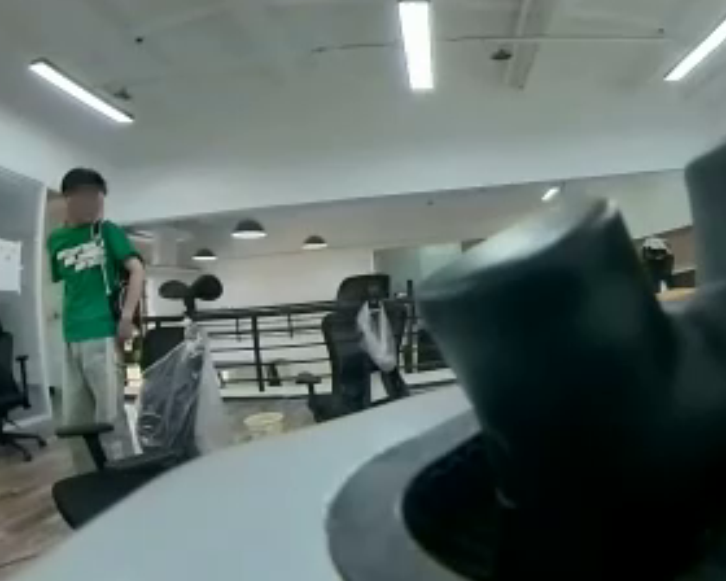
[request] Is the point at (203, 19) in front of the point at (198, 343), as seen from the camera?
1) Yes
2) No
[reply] 2
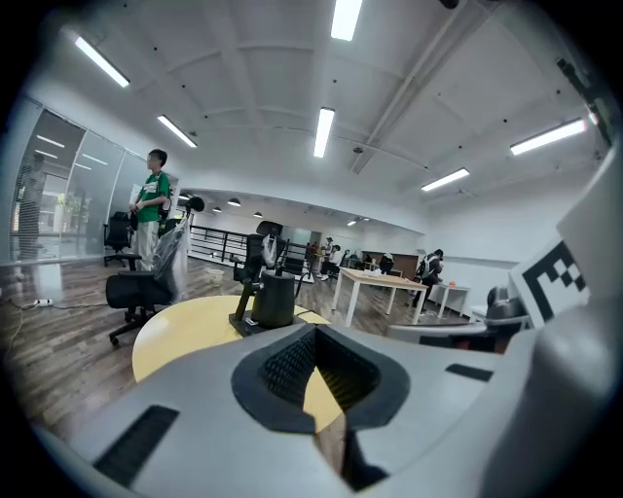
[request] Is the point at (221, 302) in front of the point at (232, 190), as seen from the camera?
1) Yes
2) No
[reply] 1
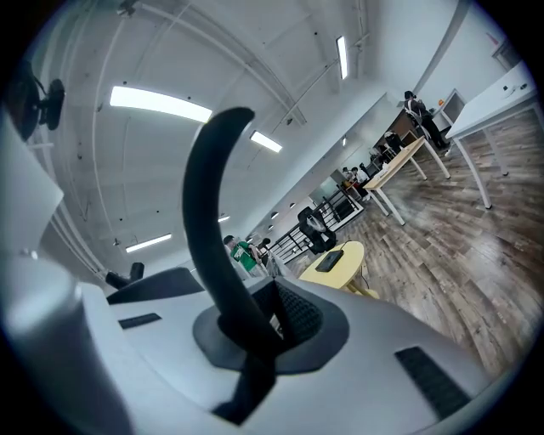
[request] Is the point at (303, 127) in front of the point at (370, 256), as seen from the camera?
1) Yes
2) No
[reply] 2
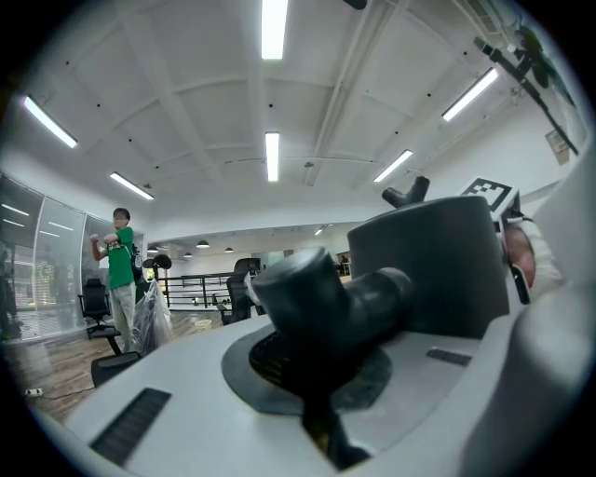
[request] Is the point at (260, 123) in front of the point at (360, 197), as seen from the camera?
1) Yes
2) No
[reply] 1
